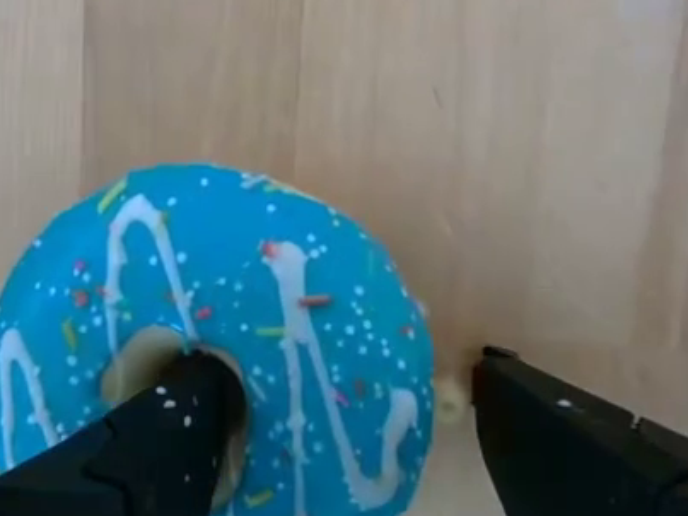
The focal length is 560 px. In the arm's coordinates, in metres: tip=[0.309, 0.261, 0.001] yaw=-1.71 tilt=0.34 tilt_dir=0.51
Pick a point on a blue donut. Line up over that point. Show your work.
Blue donut: pixel (200, 252)
Spot straight below the gripper: (349, 367)
Offset right in the image ≈ -0.021 m
Offset up in the image ≈ 0.024 m
Image right, in the arm's axes = (cos(yaw), sin(yaw)) = (cos(-1.71), sin(-1.71)) = (-0.139, -0.990)
Image up, in the arm's axes = (-sin(yaw), cos(yaw)) = (0.990, -0.139)
Move = offset right · image right + offset up · image up = -0.021 · (-0.139, -0.990) + 0.024 · (0.990, -0.139) = (0.027, 0.017) m
New position = tip + move = (0.309, 0.261) + (0.027, 0.017) = (0.336, 0.278) m
Length of the move = √(0.027² + 0.017²) = 0.032 m
Lined up before moving (within 0.02 m)? 0.032 ≥ 0.02, so no
